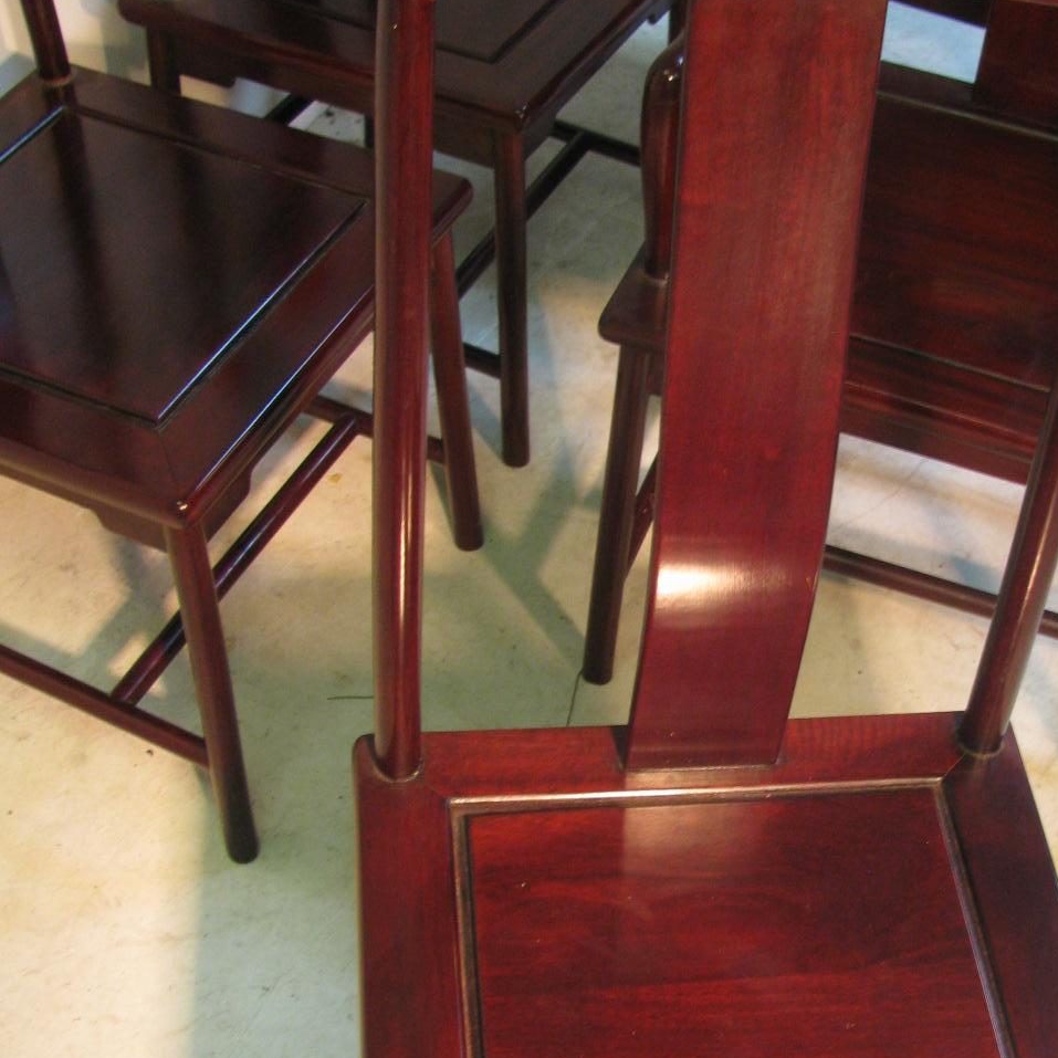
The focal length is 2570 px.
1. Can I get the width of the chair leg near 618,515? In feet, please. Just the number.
0.1
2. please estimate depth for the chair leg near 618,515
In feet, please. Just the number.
7.4
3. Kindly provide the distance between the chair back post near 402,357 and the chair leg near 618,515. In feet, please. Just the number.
2.3
